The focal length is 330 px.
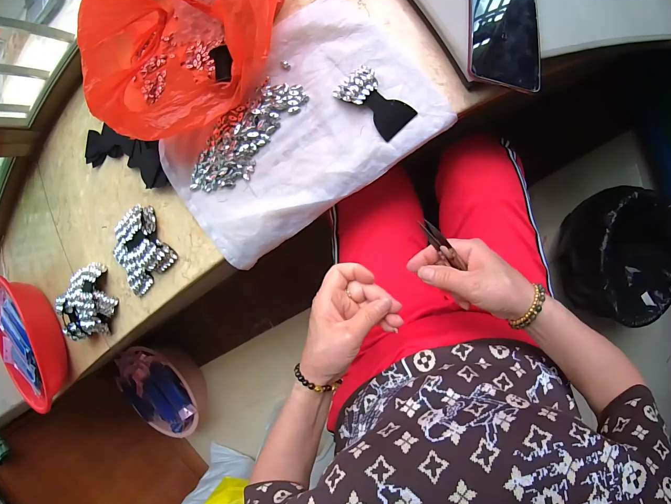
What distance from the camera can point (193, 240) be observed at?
1.306 ft

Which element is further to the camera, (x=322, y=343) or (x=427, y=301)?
(x=427, y=301)

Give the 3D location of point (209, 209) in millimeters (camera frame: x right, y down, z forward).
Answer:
(-157, -55, 384)

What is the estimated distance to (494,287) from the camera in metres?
0.266

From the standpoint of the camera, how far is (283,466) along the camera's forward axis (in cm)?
30.2

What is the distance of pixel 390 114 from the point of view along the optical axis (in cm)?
31.9

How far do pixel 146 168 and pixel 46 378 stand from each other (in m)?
0.489

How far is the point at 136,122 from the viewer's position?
0.293 metres

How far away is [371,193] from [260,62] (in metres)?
0.214

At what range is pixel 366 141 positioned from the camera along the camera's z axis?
335 millimetres

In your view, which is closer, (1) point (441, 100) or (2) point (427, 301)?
(1) point (441, 100)

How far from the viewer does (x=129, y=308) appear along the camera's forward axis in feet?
1.451

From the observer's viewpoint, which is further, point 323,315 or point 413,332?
point 413,332

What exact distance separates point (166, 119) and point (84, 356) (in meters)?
0.539

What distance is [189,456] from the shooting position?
1.044 m

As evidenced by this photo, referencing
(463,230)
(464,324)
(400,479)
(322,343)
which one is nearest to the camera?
(400,479)

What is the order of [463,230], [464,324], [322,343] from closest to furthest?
[322,343] → [464,324] → [463,230]

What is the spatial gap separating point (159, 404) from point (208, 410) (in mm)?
208

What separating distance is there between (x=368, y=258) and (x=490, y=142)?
234mm

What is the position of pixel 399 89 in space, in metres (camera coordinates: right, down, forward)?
(0.070, -0.180, 0.321)

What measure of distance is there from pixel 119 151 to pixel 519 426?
578 mm

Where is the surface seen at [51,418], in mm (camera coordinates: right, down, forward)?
(-1016, 553, 691)

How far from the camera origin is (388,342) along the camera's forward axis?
38.4 centimetres
